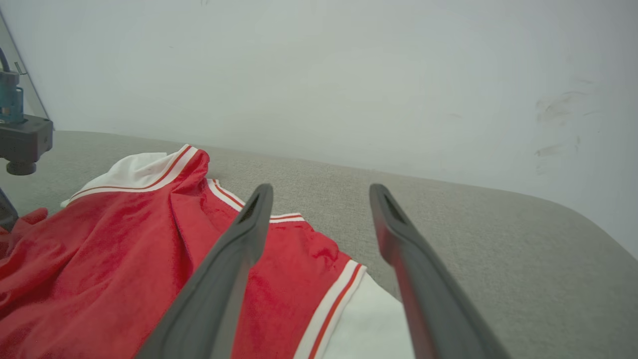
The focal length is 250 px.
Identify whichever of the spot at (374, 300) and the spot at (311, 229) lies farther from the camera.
The spot at (311, 229) is further away.
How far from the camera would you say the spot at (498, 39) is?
Somewhere near 42.9 cm.
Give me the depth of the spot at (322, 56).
Looks like 49.6 cm.
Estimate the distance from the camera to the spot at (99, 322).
That's 14.2 cm.
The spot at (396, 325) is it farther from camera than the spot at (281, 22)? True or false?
False.
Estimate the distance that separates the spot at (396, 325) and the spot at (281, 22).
Around 53.4 cm, point to point.
